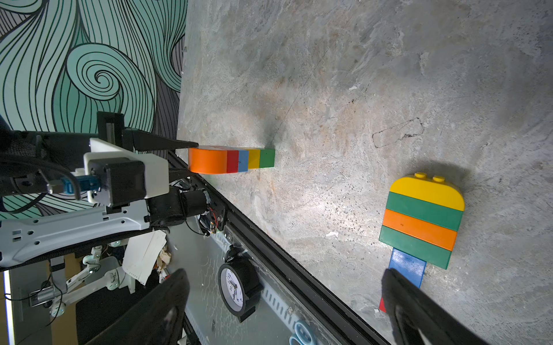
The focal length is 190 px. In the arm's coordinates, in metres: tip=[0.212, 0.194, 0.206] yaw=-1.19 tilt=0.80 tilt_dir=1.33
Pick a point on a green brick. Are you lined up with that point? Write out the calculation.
Green brick: at (436, 255)
Going straight down, the gripper lands at: (385, 209)
Offset right in the picture ~ 0.054 m
Offset up in the picture ~ -0.031 m
Picture right, in the arm's axes = (cos(yaw), sin(yaw)) = (cos(-1.19), sin(-1.19)) = (0.372, -0.928)
Picture up, in the arm's axes = (-sin(yaw), cos(yaw)) = (0.928, 0.372)
Move = offset right * picture right + offset up * picture up = 0.054 * (0.372, -0.928) + (-0.031) * (0.928, 0.372) = (-0.009, -0.062) m
Goal = tip + move = (0.212, 0.194) + (-0.009, -0.062) = (0.203, 0.132) m
Distance to move = sqrt((-0.009)**2 + (-0.062)**2) = 0.063 m
Lined up (within 0.02 m)? 0.063 >= 0.02, so no
